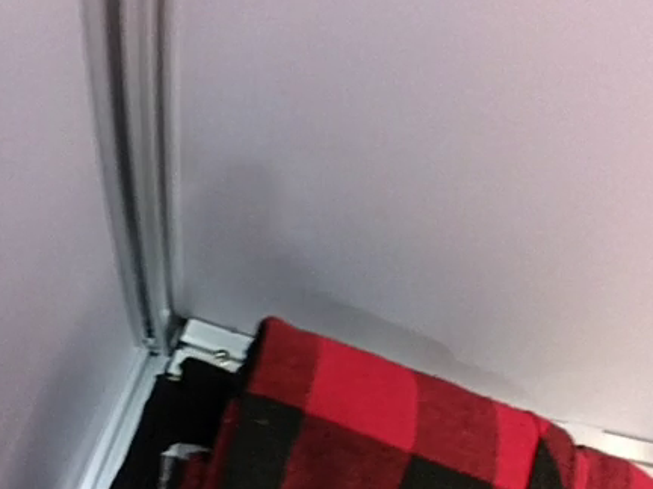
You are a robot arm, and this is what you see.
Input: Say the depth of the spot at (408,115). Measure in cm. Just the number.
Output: 22.7
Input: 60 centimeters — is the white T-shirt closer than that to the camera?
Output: not visible
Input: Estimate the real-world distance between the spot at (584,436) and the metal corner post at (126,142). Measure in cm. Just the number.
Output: 42.2
